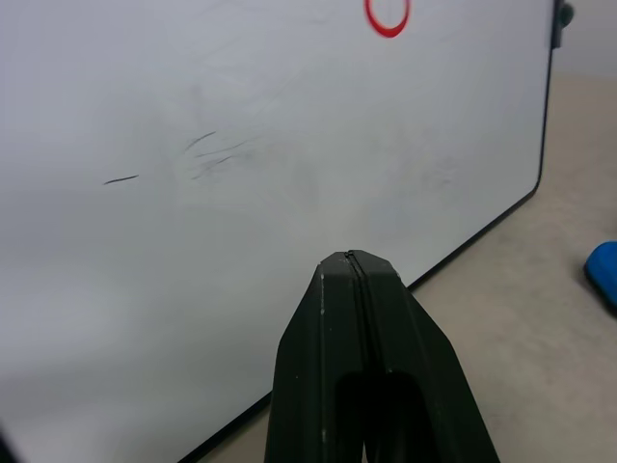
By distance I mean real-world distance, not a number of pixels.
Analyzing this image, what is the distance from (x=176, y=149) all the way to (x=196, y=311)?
0.045 m

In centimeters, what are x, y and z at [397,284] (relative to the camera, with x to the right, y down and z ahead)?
(1.7, 1.0, 7.3)

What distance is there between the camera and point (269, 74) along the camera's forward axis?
0.106 meters

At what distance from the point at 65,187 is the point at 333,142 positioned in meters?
0.078

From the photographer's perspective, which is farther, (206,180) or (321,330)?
(206,180)

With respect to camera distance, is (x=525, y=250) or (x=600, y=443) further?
(x=525, y=250)

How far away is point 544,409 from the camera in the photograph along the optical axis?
0.461 feet

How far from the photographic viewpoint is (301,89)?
11.4 centimetres

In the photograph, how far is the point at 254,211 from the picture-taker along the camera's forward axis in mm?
114

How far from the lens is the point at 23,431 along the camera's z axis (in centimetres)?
8.8

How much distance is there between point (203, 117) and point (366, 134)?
0.199 ft

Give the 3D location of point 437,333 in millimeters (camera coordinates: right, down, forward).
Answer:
(22, 17, 65)

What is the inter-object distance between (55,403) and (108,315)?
24 mm

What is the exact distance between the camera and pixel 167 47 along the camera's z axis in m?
0.089

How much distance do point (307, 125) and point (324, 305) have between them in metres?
0.068

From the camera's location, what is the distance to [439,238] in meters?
0.189

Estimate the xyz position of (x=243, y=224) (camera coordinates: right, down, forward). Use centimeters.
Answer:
(-1.9, -0.3, 11.2)

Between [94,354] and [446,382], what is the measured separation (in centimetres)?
8.3

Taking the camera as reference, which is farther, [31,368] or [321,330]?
[31,368]

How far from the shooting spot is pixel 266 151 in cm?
11.2

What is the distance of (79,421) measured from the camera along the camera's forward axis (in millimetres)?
95

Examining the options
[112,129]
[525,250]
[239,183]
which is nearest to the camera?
[112,129]

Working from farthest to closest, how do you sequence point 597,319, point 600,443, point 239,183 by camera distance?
point 597,319 → point 600,443 → point 239,183
